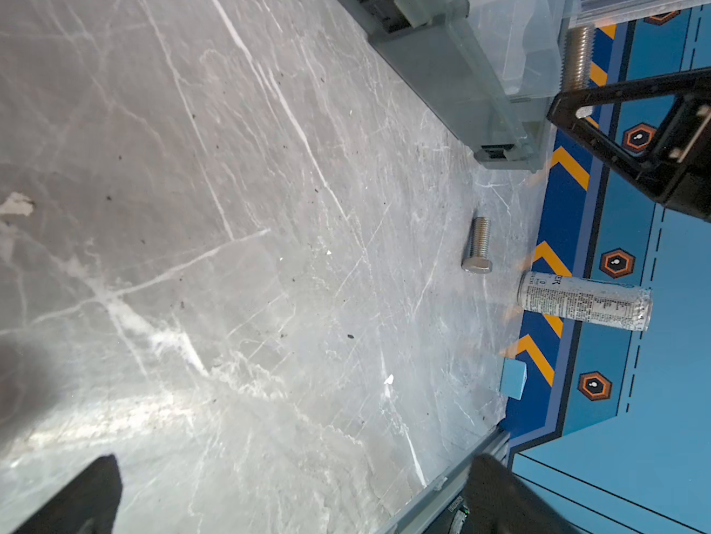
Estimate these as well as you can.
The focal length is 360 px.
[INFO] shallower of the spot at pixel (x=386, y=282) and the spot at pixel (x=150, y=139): The spot at pixel (x=150, y=139)
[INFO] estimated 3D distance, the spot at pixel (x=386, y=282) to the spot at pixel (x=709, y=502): 67.6 cm
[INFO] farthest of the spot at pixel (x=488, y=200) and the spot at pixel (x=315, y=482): The spot at pixel (x=488, y=200)
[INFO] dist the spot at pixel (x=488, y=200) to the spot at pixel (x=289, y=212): 30.5 cm
